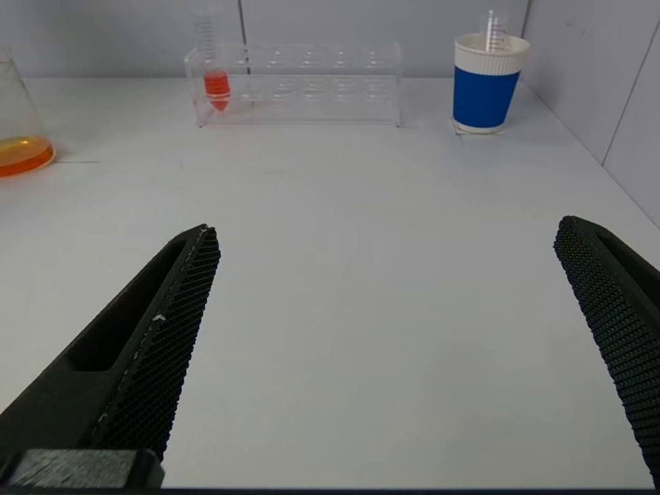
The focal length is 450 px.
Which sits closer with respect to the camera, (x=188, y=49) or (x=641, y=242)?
(x=641, y=242)

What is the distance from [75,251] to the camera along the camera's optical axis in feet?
1.141

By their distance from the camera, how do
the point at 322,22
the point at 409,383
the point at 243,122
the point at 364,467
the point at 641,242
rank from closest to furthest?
the point at 364,467 → the point at 409,383 → the point at 641,242 → the point at 243,122 → the point at 322,22

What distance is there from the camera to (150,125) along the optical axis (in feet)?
1.747

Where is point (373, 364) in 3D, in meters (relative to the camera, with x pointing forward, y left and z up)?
(0.256, -0.025, -0.067)

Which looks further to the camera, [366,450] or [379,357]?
[379,357]

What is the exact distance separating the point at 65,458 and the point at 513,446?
209 mm

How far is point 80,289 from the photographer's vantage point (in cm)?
31.4

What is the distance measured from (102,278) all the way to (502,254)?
0.952ft

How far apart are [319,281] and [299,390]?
0.088 metres

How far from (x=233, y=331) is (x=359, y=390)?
88 millimetres

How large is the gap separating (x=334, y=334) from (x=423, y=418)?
74 mm

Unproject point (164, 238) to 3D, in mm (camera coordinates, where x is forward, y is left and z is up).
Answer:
(357, 129, 7)

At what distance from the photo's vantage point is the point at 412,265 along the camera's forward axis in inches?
12.71

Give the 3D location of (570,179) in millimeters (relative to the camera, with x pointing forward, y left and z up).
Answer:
(414, -229, 64)

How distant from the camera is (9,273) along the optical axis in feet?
1.081

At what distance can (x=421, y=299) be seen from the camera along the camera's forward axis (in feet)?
0.971

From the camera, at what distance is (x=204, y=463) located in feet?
0.702

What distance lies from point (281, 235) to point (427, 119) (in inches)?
10.68

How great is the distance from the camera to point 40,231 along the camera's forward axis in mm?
371

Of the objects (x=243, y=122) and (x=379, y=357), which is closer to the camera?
(x=379, y=357)

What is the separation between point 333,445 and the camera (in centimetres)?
21.8

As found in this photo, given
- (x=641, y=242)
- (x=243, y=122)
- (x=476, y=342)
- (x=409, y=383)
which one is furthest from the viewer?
(x=243, y=122)
